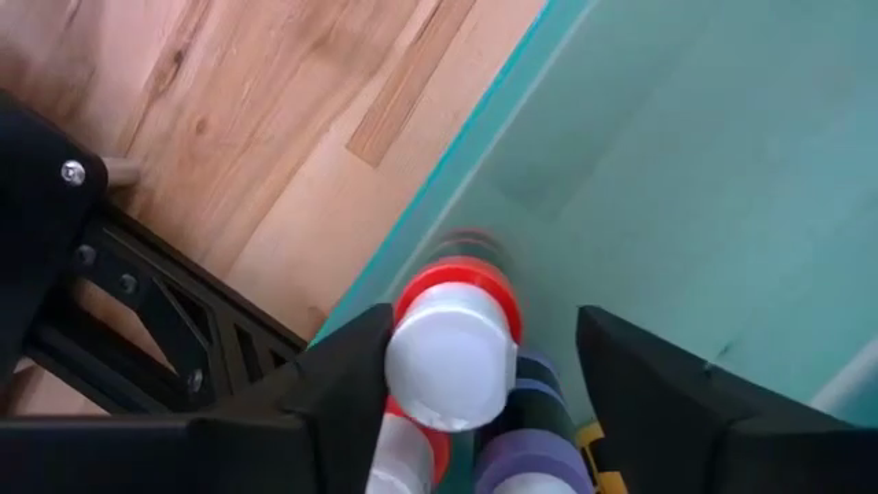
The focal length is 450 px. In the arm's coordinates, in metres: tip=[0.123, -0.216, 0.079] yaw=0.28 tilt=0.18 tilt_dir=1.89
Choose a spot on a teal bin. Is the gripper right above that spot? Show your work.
Teal bin: pixel (660, 162)
Going straight down, the gripper lands at: (483, 328)
Offset right in the image ≈ 0.075 m
Offset up in the image ≈ 0.041 m
Image right, in the arm's axes = (cos(yaw), sin(yaw)) = (cos(0.28), sin(0.28)) = (0.961, 0.276)
Image up, in the arm's axes = (-sin(yaw), cos(yaw)) = (-0.276, 0.961)
Move = offset right × image right + offset up × image up = 0.075 × (0.961, 0.276) + 0.041 × (-0.276, 0.961) = (0.061, 0.060) m
New position = tip + move = (0.123, -0.216) + (0.061, 0.060) = (0.184, -0.156) m
Distance to move = √(0.061² + 0.060²) = 0.086 m
Lined up (within 0.02 m)? 0.086 ≥ 0.02, so no
